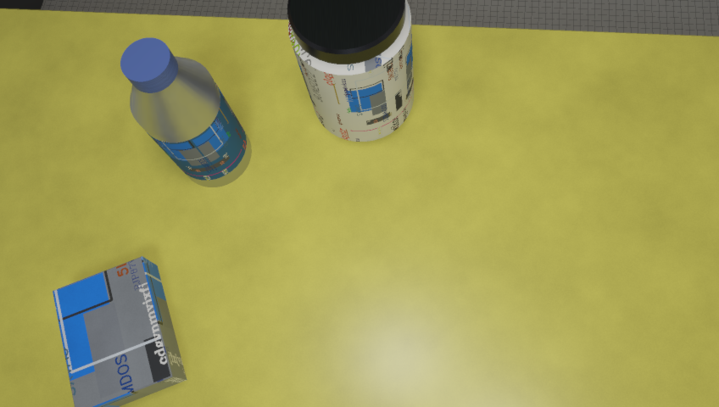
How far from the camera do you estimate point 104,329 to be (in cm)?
42.2

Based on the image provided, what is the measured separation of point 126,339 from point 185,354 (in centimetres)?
4.2

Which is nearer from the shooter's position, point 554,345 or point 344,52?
point 344,52

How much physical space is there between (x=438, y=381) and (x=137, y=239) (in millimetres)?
245

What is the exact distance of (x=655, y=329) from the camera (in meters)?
0.413

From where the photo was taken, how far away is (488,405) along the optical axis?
1.336ft

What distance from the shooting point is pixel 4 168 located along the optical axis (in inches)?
19.91

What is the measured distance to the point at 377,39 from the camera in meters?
0.370

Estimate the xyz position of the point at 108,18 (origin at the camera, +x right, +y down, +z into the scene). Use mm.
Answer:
(-219, -162, 547)

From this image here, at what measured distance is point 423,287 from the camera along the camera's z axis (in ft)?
1.437

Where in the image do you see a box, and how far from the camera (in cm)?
(118,336), 41.9 cm

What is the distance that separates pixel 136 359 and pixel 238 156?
157 millimetres

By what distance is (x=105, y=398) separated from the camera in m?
0.406

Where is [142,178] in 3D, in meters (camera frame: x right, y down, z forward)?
(-0.170, -0.020, 0.490)

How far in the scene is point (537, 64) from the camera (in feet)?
1.605

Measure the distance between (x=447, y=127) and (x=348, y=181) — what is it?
8.7 cm

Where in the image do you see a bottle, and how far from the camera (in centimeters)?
[185, 114], 38.9 centimeters

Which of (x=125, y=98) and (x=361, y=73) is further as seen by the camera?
(x=125, y=98)

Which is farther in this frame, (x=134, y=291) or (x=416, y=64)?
(x=416, y=64)
